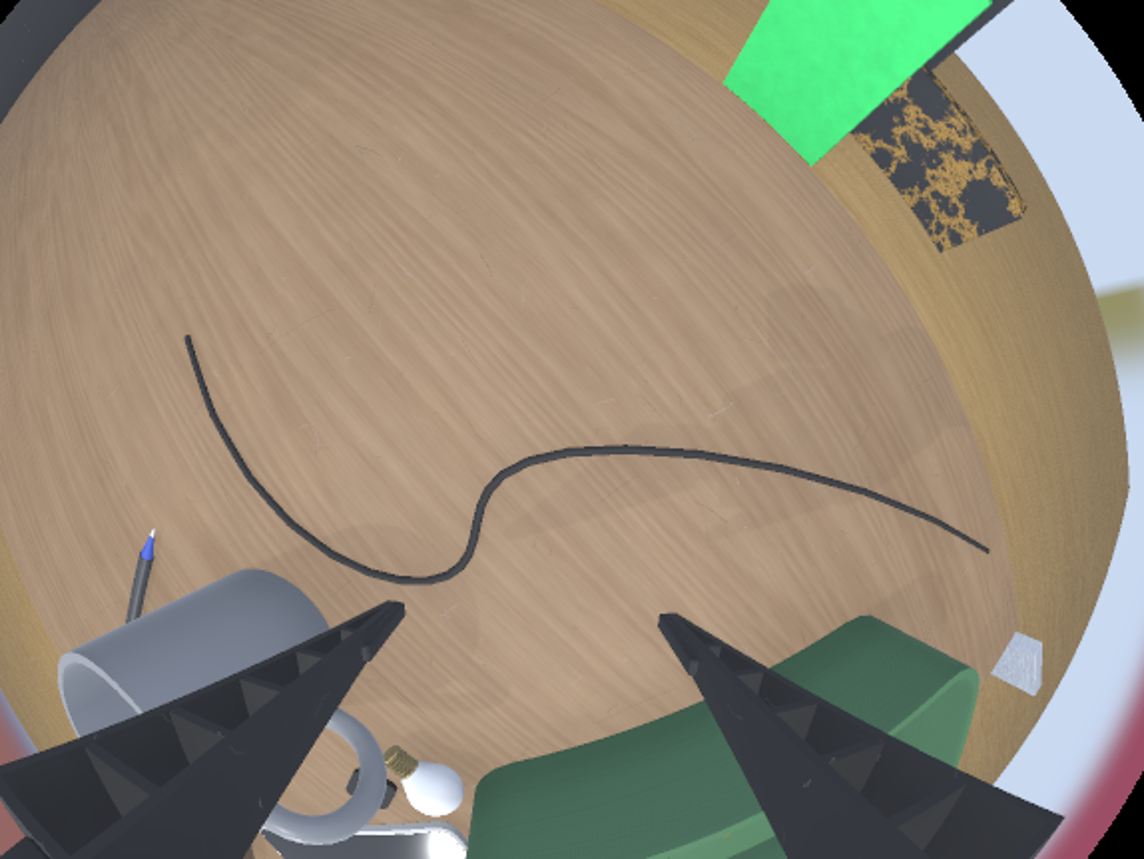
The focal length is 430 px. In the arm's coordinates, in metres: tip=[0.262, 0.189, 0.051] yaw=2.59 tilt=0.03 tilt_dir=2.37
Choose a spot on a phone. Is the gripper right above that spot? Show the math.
Phone: at (383, 858)
Going straight down, the gripper lands at: (530, 567)
Gap right in the picture ≈ -0.076 m
Gap up in the picture ≈ -0.190 m
Picture right, in the arm's axes = (cos(yaw), sin(yaw)) = (cos(2.59), sin(2.59)) = (-0.852, 0.524)
Picture up, in the arm's axes = (-sin(yaw), cos(yaw)) = (-0.524, -0.852)
Move = gap right * picture right + gap up * picture up = -0.076 * (-0.852, 0.524) + (-0.190) * (-0.524, -0.852) = (0.164, 0.122) m
Target = tip + move = (0.262, 0.189) + (0.164, 0.122) = (0.426, 0.311) m
Length of the move = sqrt(0.164^2 + 0.122^2) = 0.204 m
Lined up (within 0.02 m)? 0.204 >= 0.02, so no
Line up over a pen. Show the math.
Pen: at (140, 580)
Going straight down, the gripper lands at: (530, 567)
Gap right in the picture ≈ -0.199 m
Gap up in the picture ≈ -0.033 m
Picture right, in the arm's axes = (cos(yaw), sin(yaw)) = (cos(2.59), sin(2.59)) = (-0.852, 0.524)
Picture up, in the arm's axes = (-sin(yaw), cos(yaw)) = (-0.524, -0.852)
Move = gap right * picture right + gap up * picture up = -0.199 * (-0.852, 0.524) + (-0.033) * (-0.524, -0.852) = (0.187, -0.076) m
Target = tip + move = (0.262, 0.189) + (0.187, -0.076) = (0.449, 0.113) m
Length of the move = sqrt(0.187^2 + (-0.076)^2) = 0.202 m
Lined up before moving (within 0.02 m)? 0.202 >= 0.02, so no
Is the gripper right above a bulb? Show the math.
Bulb: at (425, 782)
Going straight down, the gripper lands at: (530, 567)
Gap right in the picture ≈ -0.041 m
Gap up in the picture ≈ -0.098 m
Picture right, in the arm's axes = (cos(yaw), sin(yaw)) = (cos(2.59), sin(2.59)) = (-0.852, 0.524)
Picture up, in the arm's axes = (-sin(yaw), cos(yaw)) = (-0.524, -0.852)
Move = gap right * picture right + gap up * picture up = -0.041 * (-0.852, 0.524) + (-0.098) * (-0.524, -0.852) = (0.086, 0.062) m
Target = tip + move = (0.262, 0.189) + (0.086, 0.062) = (0.348, 0.251) m
Length of the move = sqrt(0.086^2 + 0.062^2) = 0.106 m
Lined up (within 0.02 m)? 0.106 >= 0.02, so no
